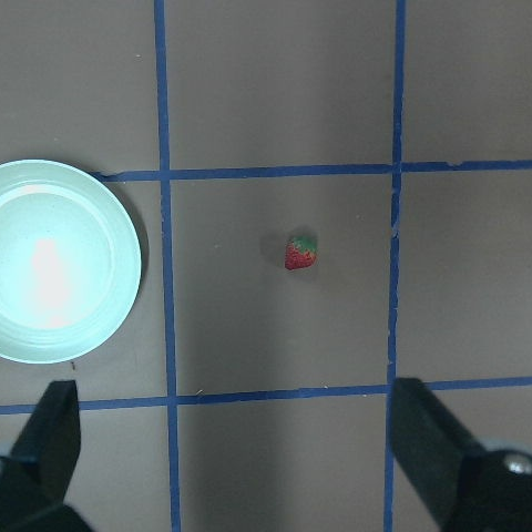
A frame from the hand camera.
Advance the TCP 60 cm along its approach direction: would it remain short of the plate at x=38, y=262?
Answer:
no
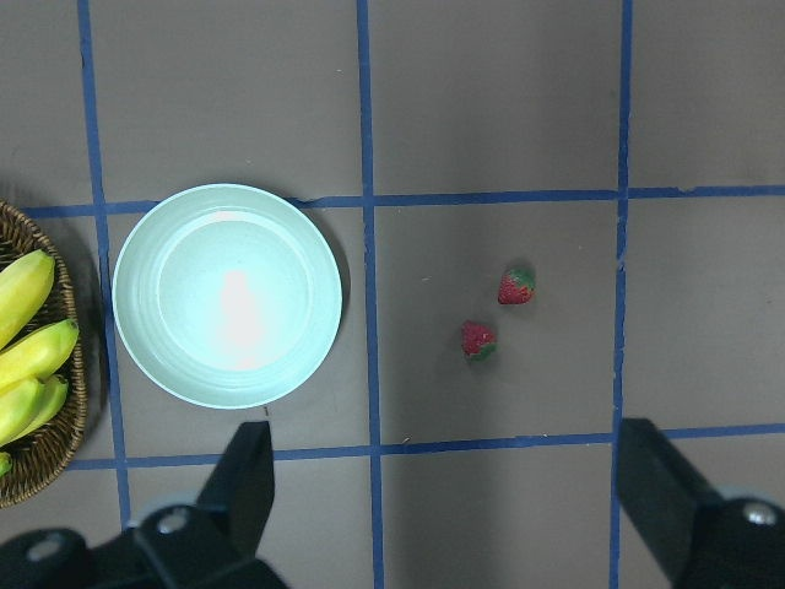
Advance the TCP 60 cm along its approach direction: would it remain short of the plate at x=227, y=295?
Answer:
no
